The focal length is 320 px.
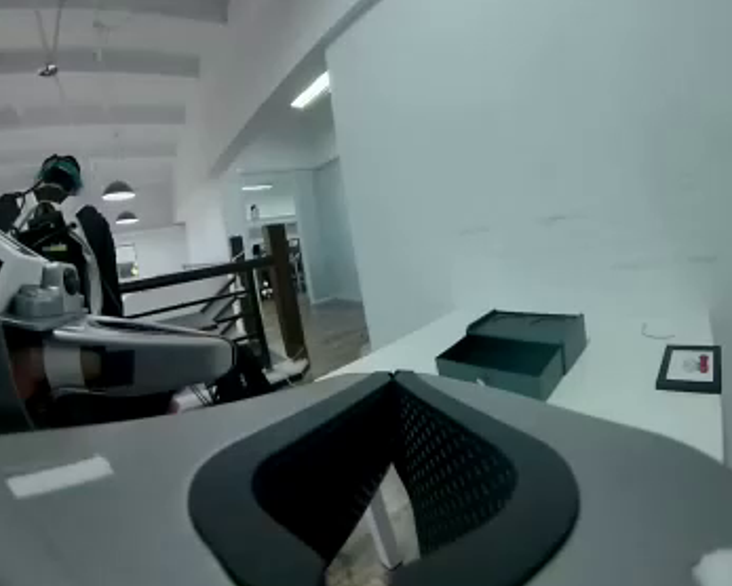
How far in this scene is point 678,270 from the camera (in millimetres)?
567

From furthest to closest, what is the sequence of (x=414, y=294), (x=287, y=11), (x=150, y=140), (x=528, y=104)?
(x=150, y=140) → (x=287, y=11) → (x=414, y=294) → (x=528, y=104)

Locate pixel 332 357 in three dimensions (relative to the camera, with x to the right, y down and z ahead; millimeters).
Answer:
(-302, 577, 2902)

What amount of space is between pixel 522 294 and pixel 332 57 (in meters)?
1.41

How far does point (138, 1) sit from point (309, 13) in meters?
2.18

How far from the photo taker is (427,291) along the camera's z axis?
1.24 metres

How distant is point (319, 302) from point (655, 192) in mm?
4554

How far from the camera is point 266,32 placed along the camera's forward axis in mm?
1678

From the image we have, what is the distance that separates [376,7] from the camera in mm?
1009

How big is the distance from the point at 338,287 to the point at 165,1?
4084 millimetres

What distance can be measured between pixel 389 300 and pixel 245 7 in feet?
8.60

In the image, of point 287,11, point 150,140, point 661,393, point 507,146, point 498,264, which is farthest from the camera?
point 150,140

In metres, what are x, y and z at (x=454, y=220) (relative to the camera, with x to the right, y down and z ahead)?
(0.305, -0.246, 1.047)

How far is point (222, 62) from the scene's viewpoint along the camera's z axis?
8.143 ft

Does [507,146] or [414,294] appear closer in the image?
[507,146]

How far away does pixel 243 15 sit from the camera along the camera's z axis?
195.3cm

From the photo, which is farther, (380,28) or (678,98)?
(380,28)

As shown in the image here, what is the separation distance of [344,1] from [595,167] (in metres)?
1.29

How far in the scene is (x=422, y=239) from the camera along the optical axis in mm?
1186

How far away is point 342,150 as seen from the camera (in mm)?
1427

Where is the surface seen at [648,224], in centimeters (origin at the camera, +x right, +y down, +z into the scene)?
(68.5, -13.5, 59.2)

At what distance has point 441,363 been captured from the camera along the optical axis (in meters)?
0.67

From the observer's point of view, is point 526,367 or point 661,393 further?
point 526,367
